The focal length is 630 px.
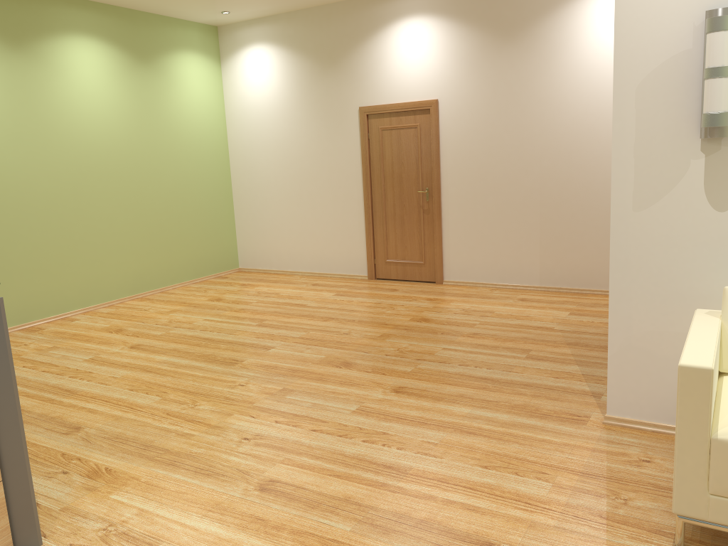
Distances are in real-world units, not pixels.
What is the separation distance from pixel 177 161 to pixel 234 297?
6.61 ft

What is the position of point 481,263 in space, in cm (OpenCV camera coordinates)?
(134, -11, 716)

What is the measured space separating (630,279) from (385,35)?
16.2ft

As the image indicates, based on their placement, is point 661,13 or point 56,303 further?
point 56,303

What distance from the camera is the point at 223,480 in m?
3.13

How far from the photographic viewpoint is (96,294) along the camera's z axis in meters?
7.09

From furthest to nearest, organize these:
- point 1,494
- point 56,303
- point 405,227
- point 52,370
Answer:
point 405,227 → point 56,303 → point 52,370 → point 1,494

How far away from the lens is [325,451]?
3.37m

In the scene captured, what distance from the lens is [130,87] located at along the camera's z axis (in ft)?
24.1

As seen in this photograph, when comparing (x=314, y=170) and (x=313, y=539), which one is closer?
(x=313, y=539)

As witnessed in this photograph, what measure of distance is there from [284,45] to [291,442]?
593 cm

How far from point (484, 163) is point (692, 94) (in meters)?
3.92

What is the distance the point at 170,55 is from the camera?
7.83m

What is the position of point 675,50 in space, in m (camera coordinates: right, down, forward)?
(1.50, -1.07, 3.03)

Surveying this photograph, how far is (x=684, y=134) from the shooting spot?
308 cm

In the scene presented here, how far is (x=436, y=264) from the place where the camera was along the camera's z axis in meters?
7.43

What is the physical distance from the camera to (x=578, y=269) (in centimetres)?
661

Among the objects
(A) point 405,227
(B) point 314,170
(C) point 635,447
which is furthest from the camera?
(B) point 314,170

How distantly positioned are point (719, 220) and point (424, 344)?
2.58 m

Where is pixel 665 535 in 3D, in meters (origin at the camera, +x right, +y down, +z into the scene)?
(1.20, 1.04, 2.50)

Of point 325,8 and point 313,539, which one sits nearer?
point 313,539

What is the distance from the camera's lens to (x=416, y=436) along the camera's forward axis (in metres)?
3.49

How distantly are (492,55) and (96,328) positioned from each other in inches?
194
